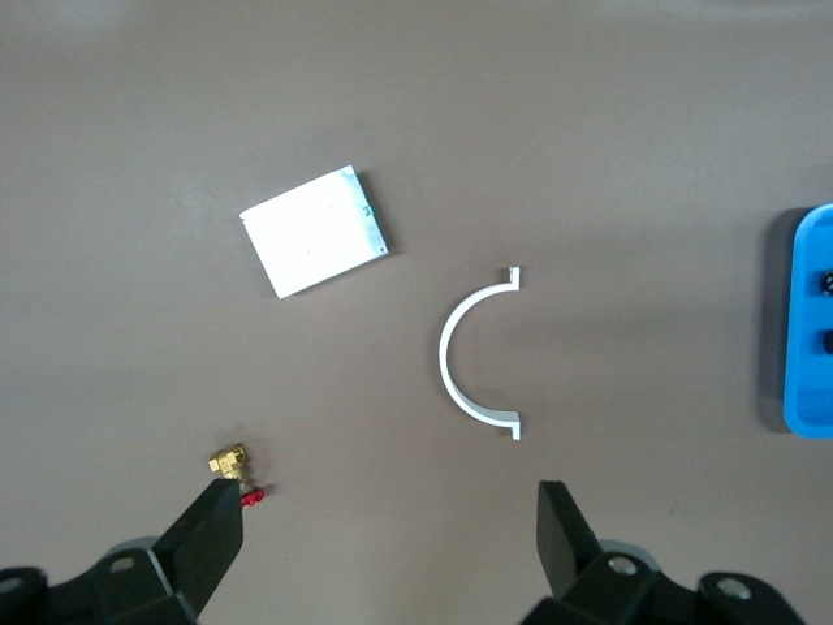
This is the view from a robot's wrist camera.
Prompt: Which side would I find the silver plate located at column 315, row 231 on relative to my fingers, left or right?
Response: left

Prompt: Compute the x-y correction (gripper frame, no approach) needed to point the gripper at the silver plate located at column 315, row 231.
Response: 0.101 meters to the left, 0.121 meters up

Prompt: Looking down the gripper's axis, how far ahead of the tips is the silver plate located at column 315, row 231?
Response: 0.380 meters

